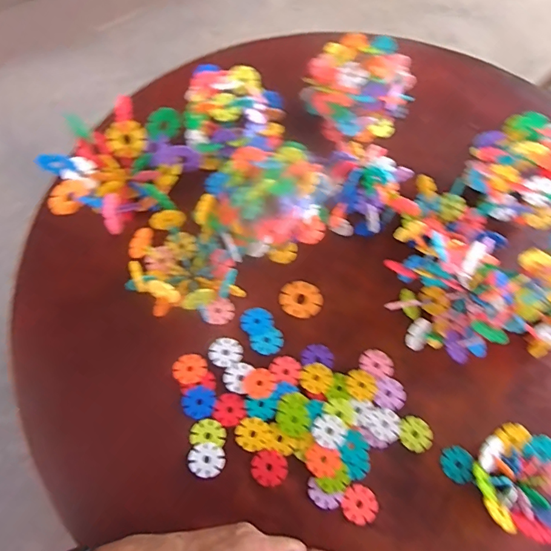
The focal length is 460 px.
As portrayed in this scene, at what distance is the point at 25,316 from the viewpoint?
496 millimetres

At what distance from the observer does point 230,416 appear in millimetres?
461

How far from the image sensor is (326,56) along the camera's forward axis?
1.814ft

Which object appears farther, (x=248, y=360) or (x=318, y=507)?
(x=248, y=360)

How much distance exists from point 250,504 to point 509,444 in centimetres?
24.9

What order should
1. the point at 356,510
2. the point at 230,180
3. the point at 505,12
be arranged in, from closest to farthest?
the point at 356,510 < the point at 230,180 < the point at 505,12

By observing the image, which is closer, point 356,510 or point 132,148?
point 356,510

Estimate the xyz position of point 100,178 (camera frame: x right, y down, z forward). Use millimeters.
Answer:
(-206, -114, 542)

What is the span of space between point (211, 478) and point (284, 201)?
27.5 centimetres

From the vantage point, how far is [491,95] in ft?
2.28

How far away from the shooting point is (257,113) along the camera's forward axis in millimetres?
525

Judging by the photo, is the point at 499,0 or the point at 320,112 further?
the point at 499,0

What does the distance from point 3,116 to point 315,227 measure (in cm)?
116.2

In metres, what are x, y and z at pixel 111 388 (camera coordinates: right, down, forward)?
(-0.172, 0.118, 0.481)

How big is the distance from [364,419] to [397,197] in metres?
0.25

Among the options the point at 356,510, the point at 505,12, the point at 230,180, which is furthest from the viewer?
the point at 505,12

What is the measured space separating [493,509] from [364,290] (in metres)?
0.24

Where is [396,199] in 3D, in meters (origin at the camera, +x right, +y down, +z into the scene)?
(0.139, -0.088, 0.531)

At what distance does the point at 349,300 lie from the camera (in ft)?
1.70

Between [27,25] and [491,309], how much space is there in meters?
1.57

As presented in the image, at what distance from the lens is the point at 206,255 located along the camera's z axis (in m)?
0.51

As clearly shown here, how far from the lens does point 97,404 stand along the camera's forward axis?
0.47 meters

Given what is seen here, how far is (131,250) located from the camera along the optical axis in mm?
464
